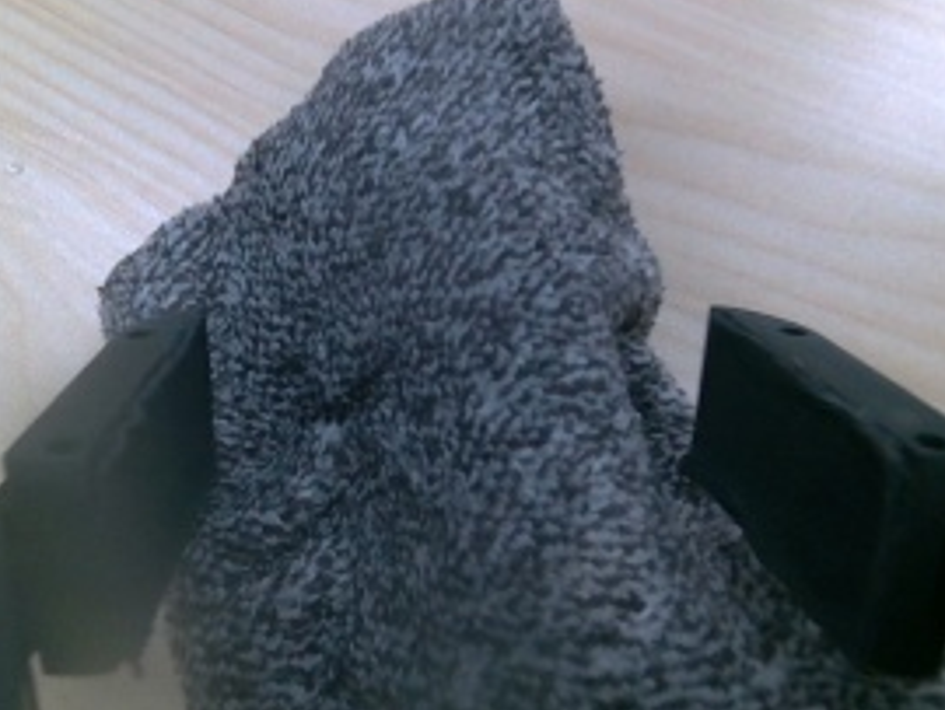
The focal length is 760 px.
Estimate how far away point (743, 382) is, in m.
0.086
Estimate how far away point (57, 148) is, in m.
0.162
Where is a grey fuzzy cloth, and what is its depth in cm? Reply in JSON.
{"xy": [467, 568], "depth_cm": 7.7}
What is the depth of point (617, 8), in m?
0.176
